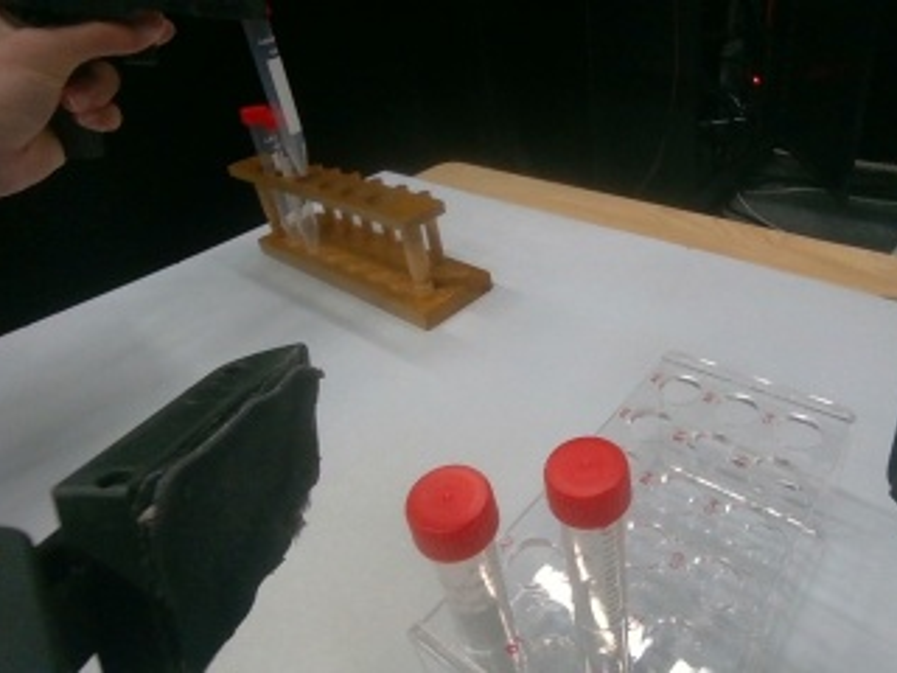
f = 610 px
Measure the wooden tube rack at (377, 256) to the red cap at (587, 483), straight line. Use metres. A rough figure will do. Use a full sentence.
The Euclidean distance from the wooden tube rack at (377, 256) to the red cap at (587, 483) measures 0.40 metres.
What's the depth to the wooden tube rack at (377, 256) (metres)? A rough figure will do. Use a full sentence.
Seen from the camera, the wooden tube rack at (377, 256) lies at a depth of 0.51 metres.
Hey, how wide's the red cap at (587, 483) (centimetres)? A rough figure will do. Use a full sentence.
A gripper closing on the red cap at (587, 483) needs an opening of about 2 centimetres.
